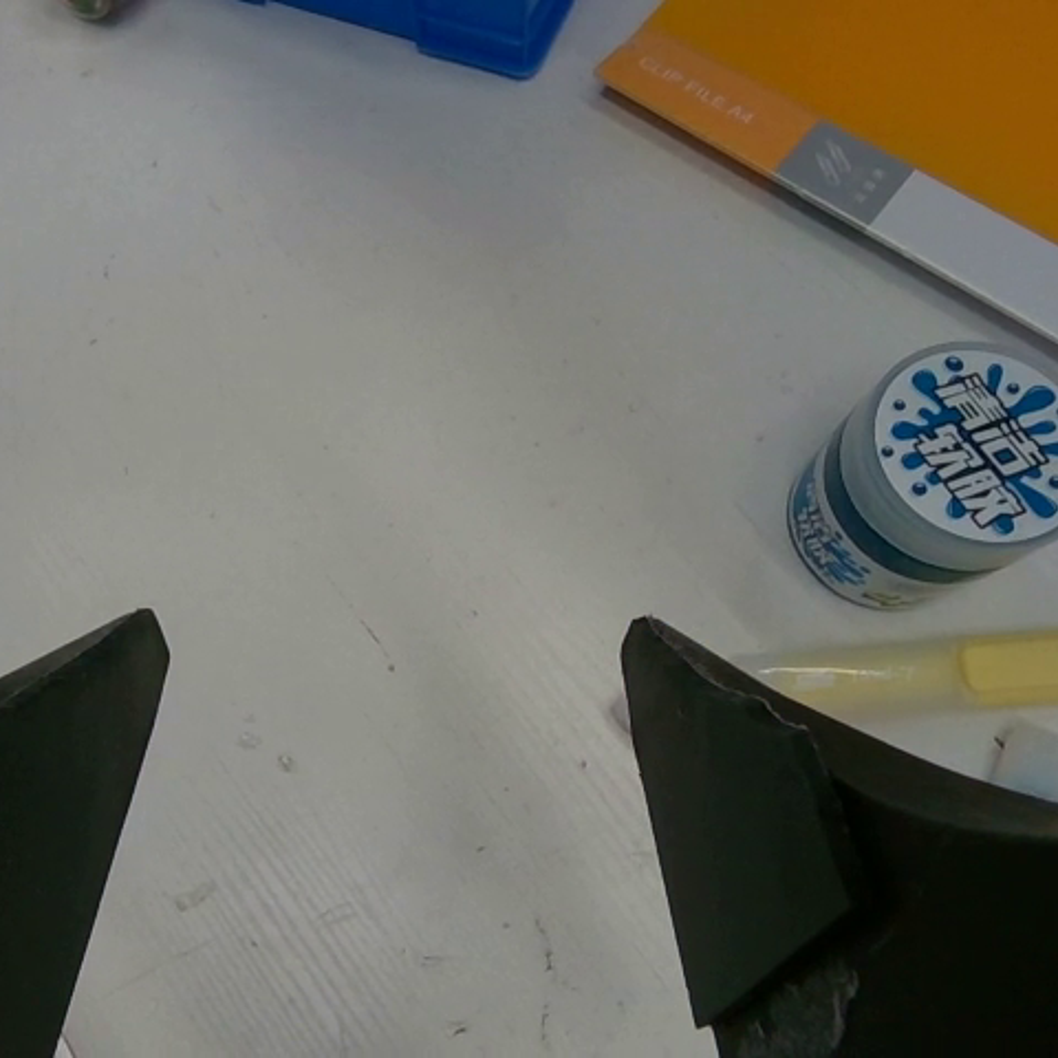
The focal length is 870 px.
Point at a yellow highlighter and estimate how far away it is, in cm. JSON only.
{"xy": [933, 668], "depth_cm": 27.3}
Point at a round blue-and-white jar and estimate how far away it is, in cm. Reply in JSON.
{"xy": [946, 474], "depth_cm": 23.6}
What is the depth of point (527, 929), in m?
0.273
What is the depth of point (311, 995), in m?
0.273
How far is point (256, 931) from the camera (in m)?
0.280
